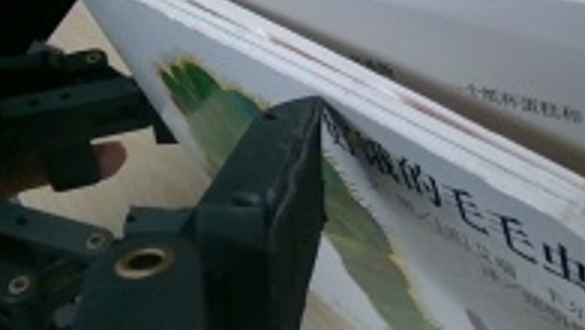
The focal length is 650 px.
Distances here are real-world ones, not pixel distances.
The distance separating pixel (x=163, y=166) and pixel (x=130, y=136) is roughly 4.0 cm.
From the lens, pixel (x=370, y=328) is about 21.9 cm away.
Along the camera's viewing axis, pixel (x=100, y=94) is 24.8 cm out.
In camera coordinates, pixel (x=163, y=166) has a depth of 34.2 cm.
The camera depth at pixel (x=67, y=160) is 26.6 cm.
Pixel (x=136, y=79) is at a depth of 23.9 cm.
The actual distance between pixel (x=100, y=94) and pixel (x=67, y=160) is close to 3.3 cm.
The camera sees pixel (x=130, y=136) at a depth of 37.1 cm.
